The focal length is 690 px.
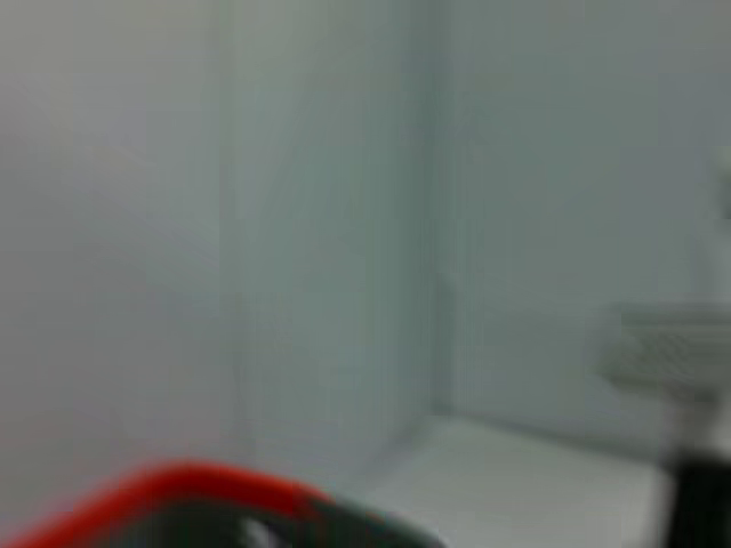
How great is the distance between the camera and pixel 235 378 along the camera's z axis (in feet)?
1.991

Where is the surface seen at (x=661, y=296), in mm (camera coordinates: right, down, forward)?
(339, 20, 783)

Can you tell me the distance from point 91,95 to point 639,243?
1.931 feet

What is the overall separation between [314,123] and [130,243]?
232 millimetres

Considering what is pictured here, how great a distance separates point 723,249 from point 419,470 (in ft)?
1.342

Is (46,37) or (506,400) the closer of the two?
(46,37)

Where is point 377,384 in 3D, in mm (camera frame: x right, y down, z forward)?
(23, 125, 823)

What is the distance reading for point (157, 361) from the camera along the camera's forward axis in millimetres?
527

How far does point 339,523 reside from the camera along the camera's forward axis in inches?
17.89

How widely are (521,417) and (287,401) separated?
36.2 centimetres

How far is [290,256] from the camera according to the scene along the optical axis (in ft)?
2.122

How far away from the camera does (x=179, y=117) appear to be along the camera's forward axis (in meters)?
0.511

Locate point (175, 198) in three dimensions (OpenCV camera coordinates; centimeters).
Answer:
(-13.5, -6.0, 51.8)

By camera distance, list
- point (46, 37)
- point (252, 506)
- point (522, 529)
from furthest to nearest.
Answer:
point (522, 529) > point (252, 506) > point (46, 37)

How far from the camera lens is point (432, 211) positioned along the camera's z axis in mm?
876

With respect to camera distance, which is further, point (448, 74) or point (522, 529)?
point (448, 74)

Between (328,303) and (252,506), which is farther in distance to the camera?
(328,303)

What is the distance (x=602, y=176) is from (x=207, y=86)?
457 millimetres

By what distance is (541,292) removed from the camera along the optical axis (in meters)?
0.841

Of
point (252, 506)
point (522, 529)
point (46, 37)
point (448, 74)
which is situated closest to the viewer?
point (46, 37)

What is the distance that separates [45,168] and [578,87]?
562 millimetres

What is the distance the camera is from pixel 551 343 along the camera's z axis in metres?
0.854

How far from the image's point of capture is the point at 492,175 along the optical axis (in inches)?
32.65
